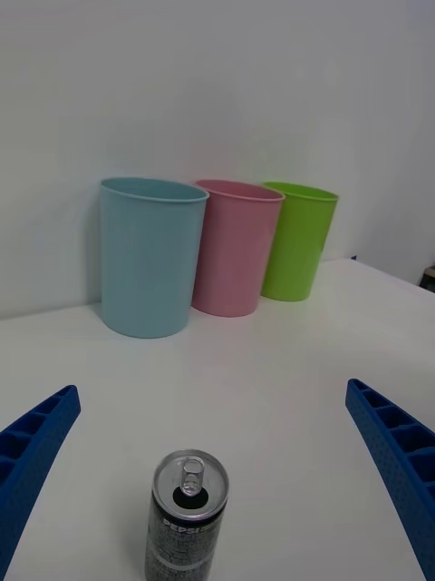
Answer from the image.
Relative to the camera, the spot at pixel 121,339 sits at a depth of 22.0 in.
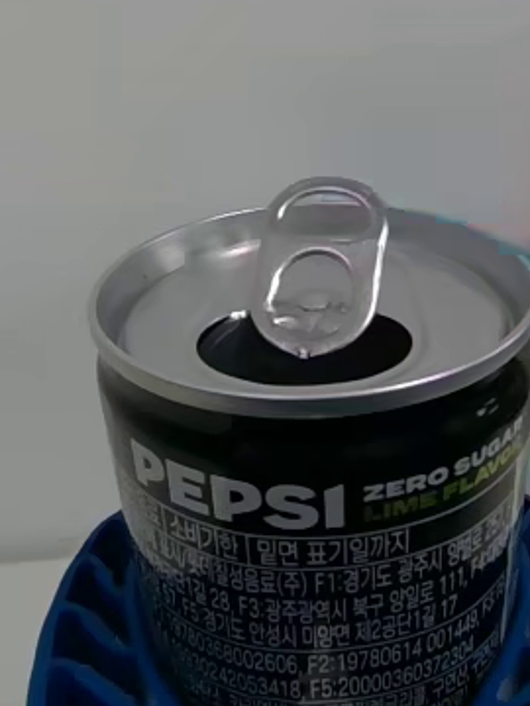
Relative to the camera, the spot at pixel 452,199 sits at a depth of 17.7 in.
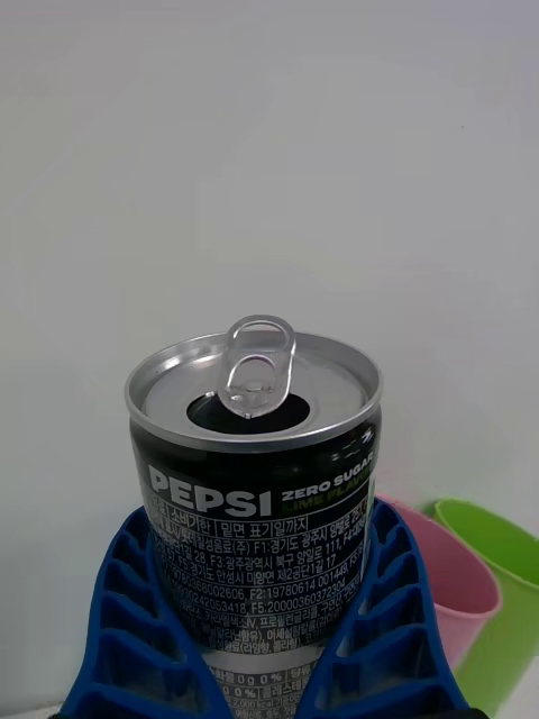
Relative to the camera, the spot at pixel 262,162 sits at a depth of 12.2 in.
